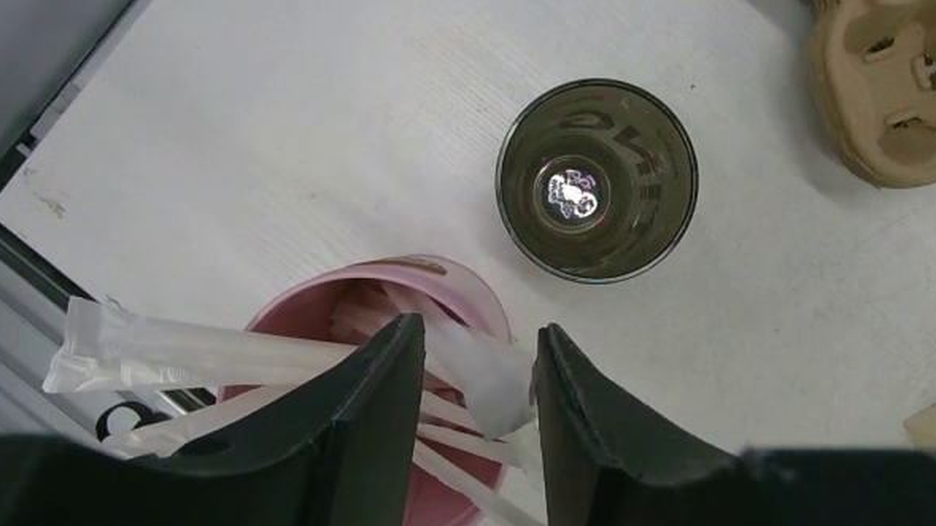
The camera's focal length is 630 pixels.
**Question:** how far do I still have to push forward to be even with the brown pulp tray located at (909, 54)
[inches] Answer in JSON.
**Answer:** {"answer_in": 8.9}

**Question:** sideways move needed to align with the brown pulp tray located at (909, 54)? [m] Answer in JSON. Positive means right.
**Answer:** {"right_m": 0.229}

